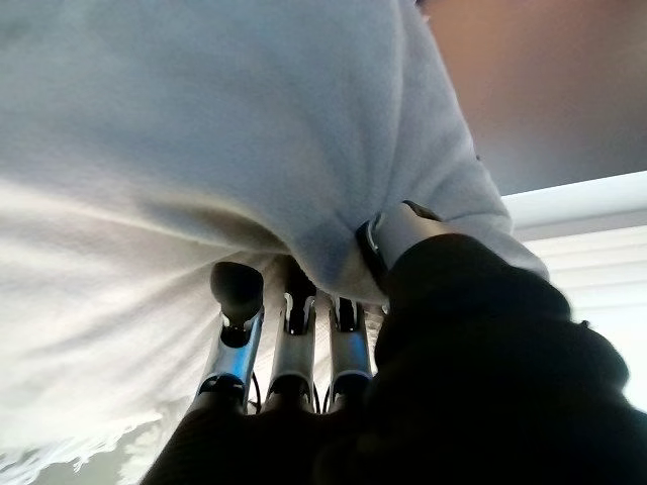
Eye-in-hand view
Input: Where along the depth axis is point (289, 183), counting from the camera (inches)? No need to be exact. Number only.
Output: 4
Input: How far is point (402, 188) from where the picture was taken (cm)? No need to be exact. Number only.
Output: 11
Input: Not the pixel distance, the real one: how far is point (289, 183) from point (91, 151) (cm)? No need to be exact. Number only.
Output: 6
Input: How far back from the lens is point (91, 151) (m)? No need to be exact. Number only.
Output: 0.09
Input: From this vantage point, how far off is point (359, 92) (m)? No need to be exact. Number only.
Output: 0.10
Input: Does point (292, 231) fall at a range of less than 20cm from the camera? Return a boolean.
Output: True
